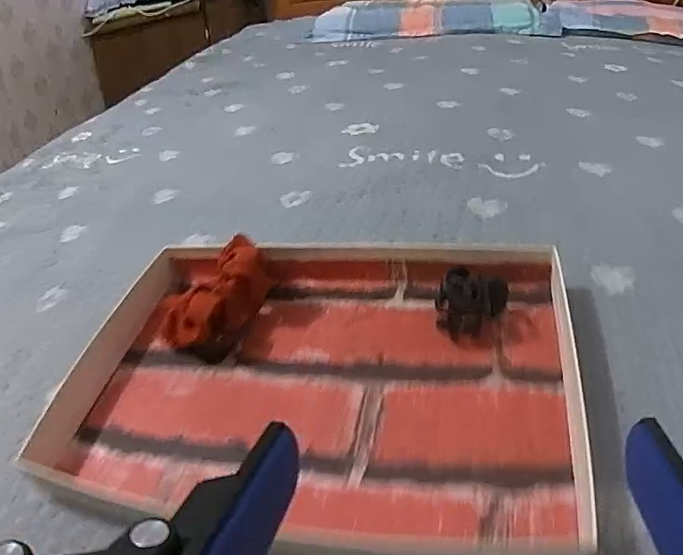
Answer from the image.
Operator: How far is it from the spot at (x=646, y=14) over to the spot at (x=577, y=374) in cm? A rough figure will do. Answer in JSON.
Robot: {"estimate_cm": 135}
Operator: distance from camera to the spot at (x=626, y=293) in cm? A rough figure will do. Answer in JSON.
Robot: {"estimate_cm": 37}
Operator: How far is the spot at (x=32, y=483) from the spot at (x=277, y=336) in cm? A rough figure will do. Answer in JSON.
Robot: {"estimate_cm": 22}
